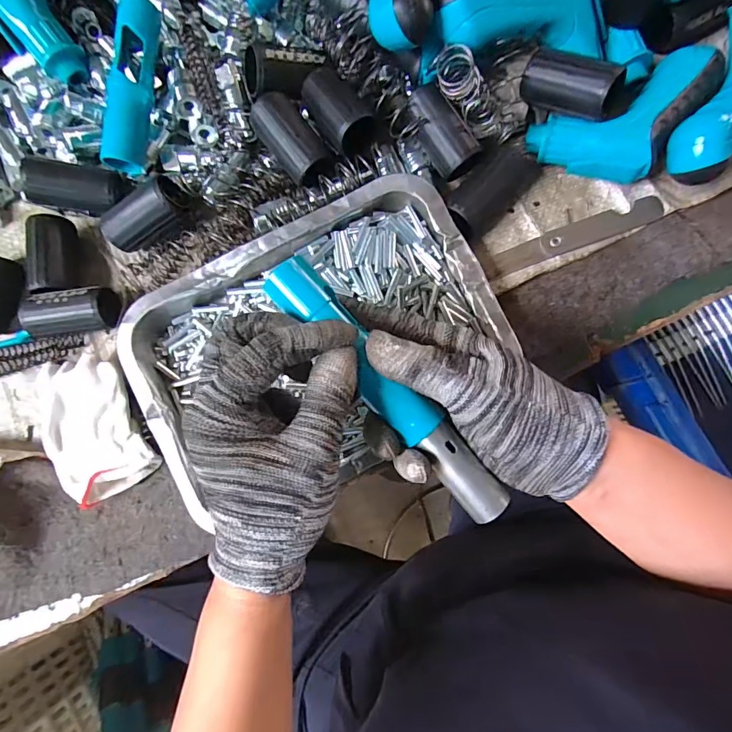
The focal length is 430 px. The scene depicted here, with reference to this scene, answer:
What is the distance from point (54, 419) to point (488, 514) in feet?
1.050

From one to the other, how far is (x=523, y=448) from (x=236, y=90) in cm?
34.6

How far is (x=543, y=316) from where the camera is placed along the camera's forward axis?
1.080 feet

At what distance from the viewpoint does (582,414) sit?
207 mm

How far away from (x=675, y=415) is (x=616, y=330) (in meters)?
0.234

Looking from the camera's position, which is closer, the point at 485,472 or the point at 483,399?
the point at 483,399

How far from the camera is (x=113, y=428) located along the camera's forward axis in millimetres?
324

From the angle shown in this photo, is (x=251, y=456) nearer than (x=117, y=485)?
Yes

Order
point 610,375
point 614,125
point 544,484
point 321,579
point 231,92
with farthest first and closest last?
point 610,375 → point 321,579 → point 231,92 → point 614,125 → point 544,484

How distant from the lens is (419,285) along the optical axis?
0.322m

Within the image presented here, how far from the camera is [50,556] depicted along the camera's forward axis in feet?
1.107

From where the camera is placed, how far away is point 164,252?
0.366 m

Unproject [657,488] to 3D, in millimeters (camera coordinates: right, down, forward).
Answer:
(150, 63, 222)

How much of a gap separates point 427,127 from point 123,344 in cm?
27.5

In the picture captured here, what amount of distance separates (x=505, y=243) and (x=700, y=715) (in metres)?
0.292

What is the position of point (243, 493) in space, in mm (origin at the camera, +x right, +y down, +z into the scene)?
(-54, 56, 192)

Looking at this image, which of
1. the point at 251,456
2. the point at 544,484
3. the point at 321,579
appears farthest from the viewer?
the point at 321,579

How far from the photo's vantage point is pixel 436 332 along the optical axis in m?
0.236

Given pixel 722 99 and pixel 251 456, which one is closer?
pixel 251 456

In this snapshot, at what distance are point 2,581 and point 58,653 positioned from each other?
65.9 centimetres

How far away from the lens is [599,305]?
33.0cm

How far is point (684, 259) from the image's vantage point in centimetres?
32.7

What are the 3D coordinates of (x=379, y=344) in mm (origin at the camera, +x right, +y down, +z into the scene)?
(7, -11, 218)
